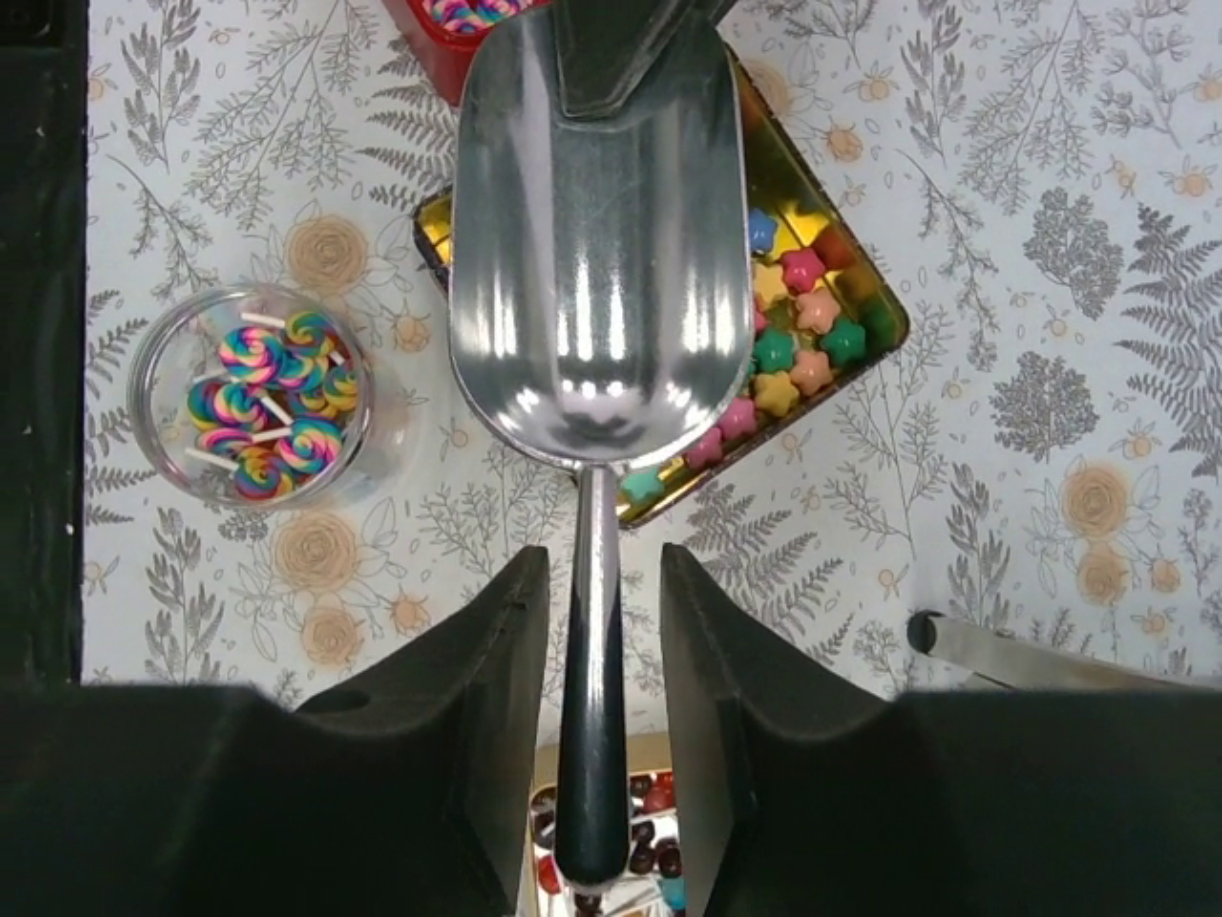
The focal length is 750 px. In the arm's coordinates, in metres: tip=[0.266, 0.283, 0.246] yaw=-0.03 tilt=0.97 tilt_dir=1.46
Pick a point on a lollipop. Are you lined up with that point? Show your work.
Lollipop: pixel (252, 352)
Going straight down, the gripper lands at: (604, 563)
Offset right in the picture ≈ -0.130 m
Offset up in the picture ≈ 0.081 m
Picture right, in the arm's axes = (cos(yaw), sin(yaw)) = (cos(-0.03), sin(-0.03)) = (1.000, -0.030)
Picture up, in the arm's axes = (-sin(yaw), cos(yaw)) = (0.030, 1.000)
Move = offset right * picture right + offset up * picture up = -0.130 * (1.000, -0.030) + 0.081 * (0.030, 1.000) = (-0.128, 0.085) m
Target = tip + move = (0.266, 0.283) + (-0.128, 0.085) = (0.138, 0.368) m
Distance to move = sqrt((-0.128)^2 + 0.085^2) = 0.154 m
Lined up (within 0.02 m)? 0.154 >= 0.02, so no
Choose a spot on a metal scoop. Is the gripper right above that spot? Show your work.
Metal scoop: pixel (600, 285)
Going straight down, the gripper lands at: (604, 563)
Offset right in the picture ≈ -0.003 m
Offset up in the picture ≈ 0.053 m
Picture right, in the arm's axes = (cos(yaw), sin(yaw)) = (cos(-0.03), sin(-0.03)) = (1.000, -0.030)
Picture up, in the arm's axes = (-sin(yaw), cos(yaw)) = (0.030, 1.000)
Move = offset right * picture right + offset up * picture up = -0.003 * (1.000, -0.030) + 0.053 * (0.030, 1.000) = (-0.001, 0.053) m
Target = tip + move = (0.266, 0.283) + (-0.001, 0.053) = (0.265, 0.336) m
Distance to move = sqrt((-0.001)^2 + 0.053^2) = 0.053 m
Lined up (within 0.02 m)? 0.053 >= 0.02, so no
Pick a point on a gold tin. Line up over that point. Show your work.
Gold tin: pixel (783, 190)
Going straight down, the gripper lands at: (604, 563)
Offset right in the picture ≈ 0.109 m
Offset up in the picture ≈ 0.175 m
Picture right, in the arm's axes = (cos(yaw), sin(yaw)) = (cos(-0.03), sin(-0.03)) = (1.000, -0.030)
Picture up, in the arm's axes = (-sin(yaw), cos(yaw)) = (0.030, 1.000)
Move = offset right * picture right + offset up * picture up = 0.109 * (1.000, -0.030) + 0.175 * (0.030, 1.000) = (0.114, 0.172) m
Target = tip + move = (0.266, 0.283) + (0.114, 0.172) = (0.380, 0.455) m
Distance to move = sqrt(0.114^2 + 0.172^2) = 0.206 m
Lined up before the move (within 0.02 m)? 0.206 >= 0.02, so no
